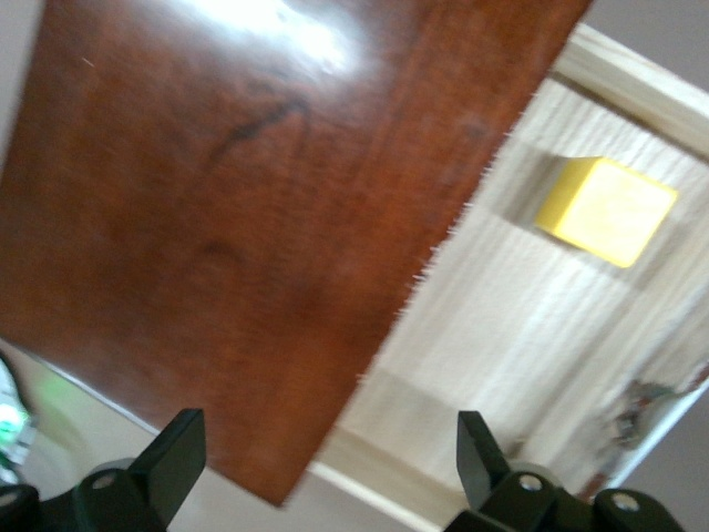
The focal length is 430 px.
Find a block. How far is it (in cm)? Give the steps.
Position in the image: (604, 207)
Edge pixels: (555, 184), (655, 232)
Span in the image = √((655 − 555)² + (232 − 184)²) = 111 px
True span ≈ 6.4 cm
Distance = focal length × true span ÷ span in the image = 430 × 6.4 ÷ 111 = 24.8 cm
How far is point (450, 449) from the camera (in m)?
0.342
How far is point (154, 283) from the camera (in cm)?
25.5
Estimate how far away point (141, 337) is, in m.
0.265
